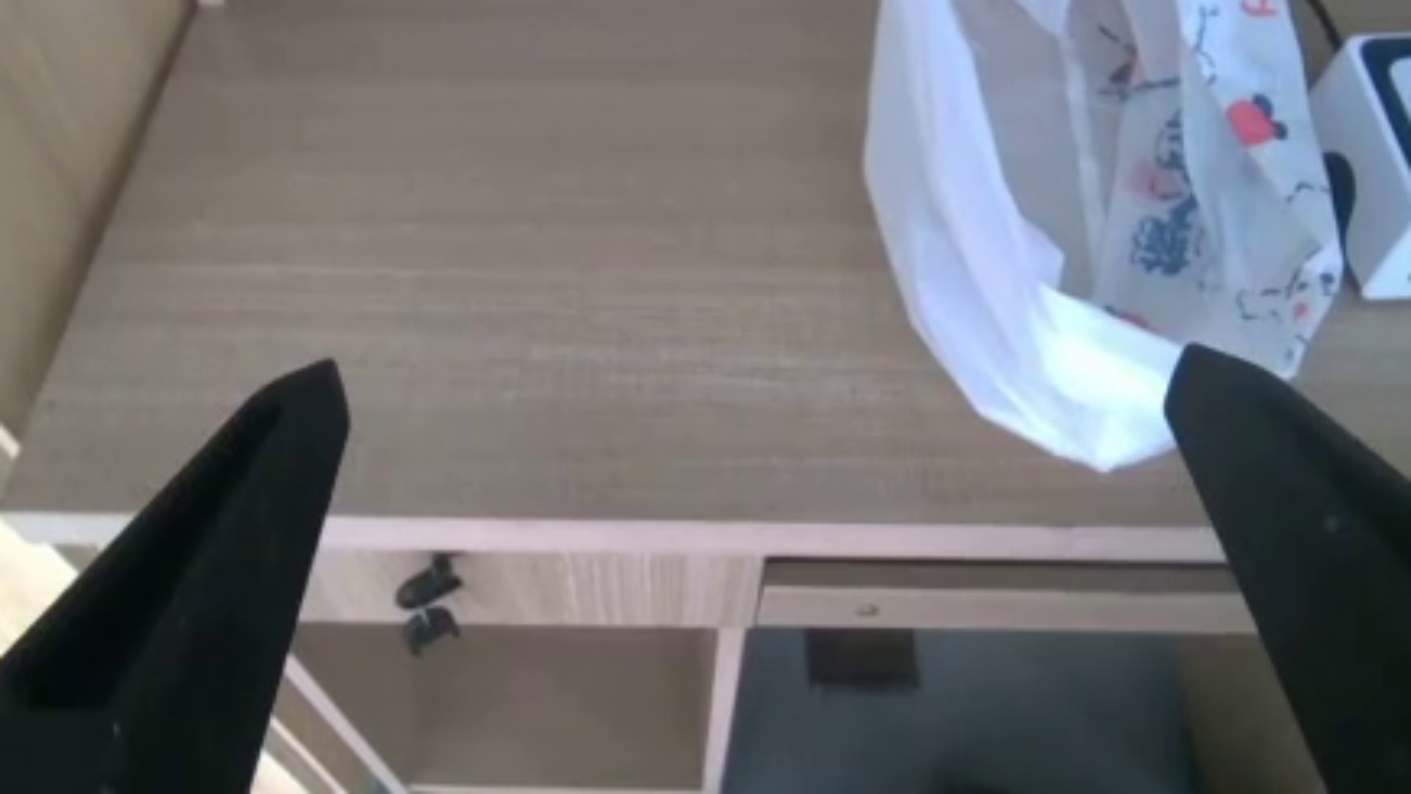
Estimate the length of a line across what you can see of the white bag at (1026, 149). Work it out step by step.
Actual span ≈ 18.6 cm
Opposite edges: (866, 149), (1318, 149)
Apparent span = 1318 - 866 = 452 px
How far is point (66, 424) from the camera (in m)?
0.441
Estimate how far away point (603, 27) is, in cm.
58.5
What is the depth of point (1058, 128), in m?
0.538
